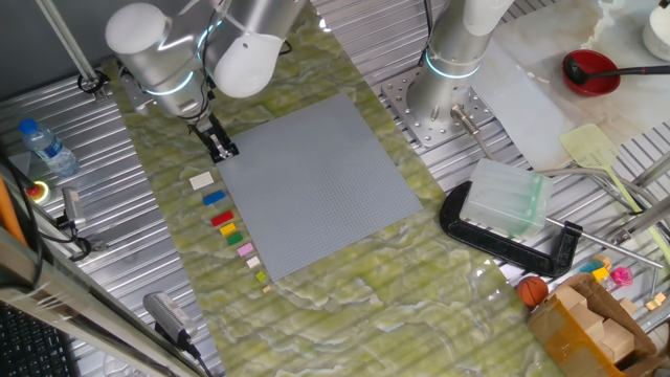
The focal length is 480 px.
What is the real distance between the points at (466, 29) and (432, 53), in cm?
11.9
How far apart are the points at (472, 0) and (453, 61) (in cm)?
17.2
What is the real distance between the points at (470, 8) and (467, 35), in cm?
7.8
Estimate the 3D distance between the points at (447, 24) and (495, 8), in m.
0.10
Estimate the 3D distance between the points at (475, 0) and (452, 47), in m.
0.14
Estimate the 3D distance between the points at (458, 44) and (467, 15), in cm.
8.7
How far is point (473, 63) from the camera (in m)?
1.05
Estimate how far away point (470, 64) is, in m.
1.05
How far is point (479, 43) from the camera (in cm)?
99.9
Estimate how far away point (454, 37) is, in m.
0.99
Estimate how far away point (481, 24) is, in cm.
94.2
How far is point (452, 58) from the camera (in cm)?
103.2
